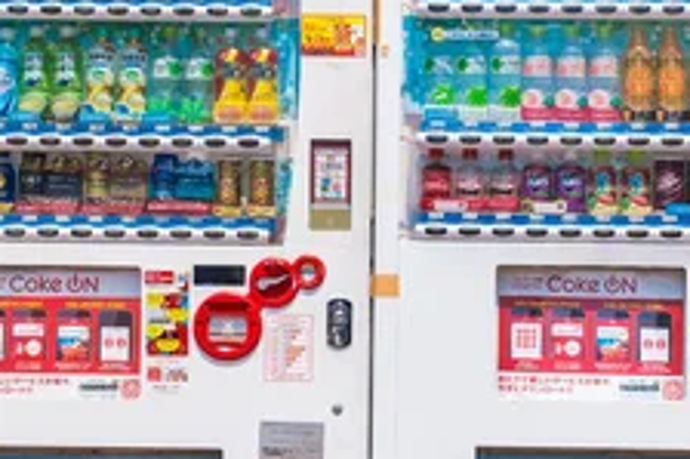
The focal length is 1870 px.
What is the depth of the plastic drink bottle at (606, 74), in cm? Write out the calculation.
Opposite edges: (604, 26), (604, 122)
Real size: about 32.2 cm
Size in pixels = 122 - 26 = 96 px
Depth = focal length * real size / size in pixels = 1870 * 32.2 / 96 = 627.2 cm
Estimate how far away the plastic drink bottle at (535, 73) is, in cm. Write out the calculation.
Opposite edges: (538, 24), (537, 121)
Real size: about 32.6 cm
Size in pixels = sqrt((538 - 537)^2 + (121 - 24)^2) = 97 px
Depth = focal length * real size / size in pixels = 1870 * 32.6 / 97 = 628.5 cm
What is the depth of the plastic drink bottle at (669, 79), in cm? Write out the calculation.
Opposite edges: (671, 27), (671, 121)
Real size: about 31.4 cm
Size in pixels = 121 - 27 = 94 px
Depth = focal length * real size / size in pixels = 1870 * 31.4 / 94 = 624.7 cm
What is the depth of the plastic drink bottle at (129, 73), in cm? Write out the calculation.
Opposite edges: (133, 31), (129, 127)
Real size: about 32.4 cm
Size in pixels = sqrt((133 - 129)^2 + (127 - 31)^2) = 96 px
Depth = focal length * real size / size in pixels = 1870 * 32.4 / 96 = 631.1 cm
